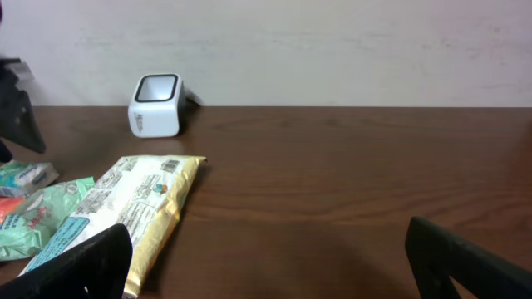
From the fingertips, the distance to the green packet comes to 11.8 inches.
